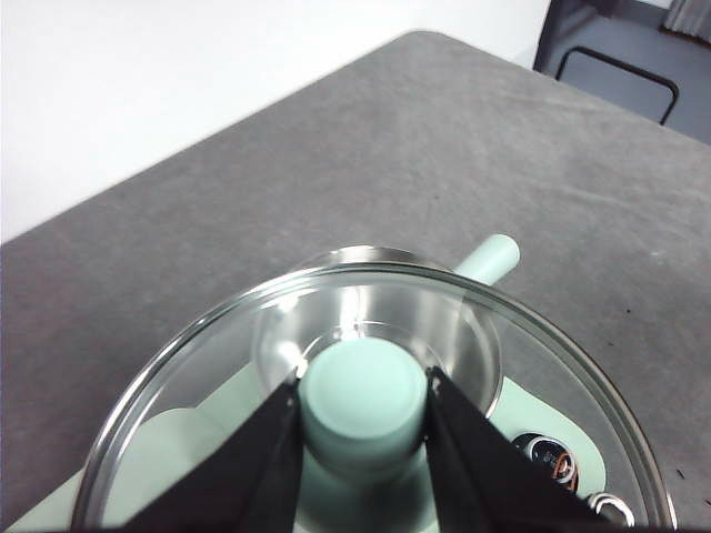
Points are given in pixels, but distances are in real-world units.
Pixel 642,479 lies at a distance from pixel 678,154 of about 70.5 centimetres.
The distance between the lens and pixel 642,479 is 13.9 centimetres.
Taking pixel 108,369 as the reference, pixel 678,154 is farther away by 26.9 centimetres.
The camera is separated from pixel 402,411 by 10.7 centimetres.
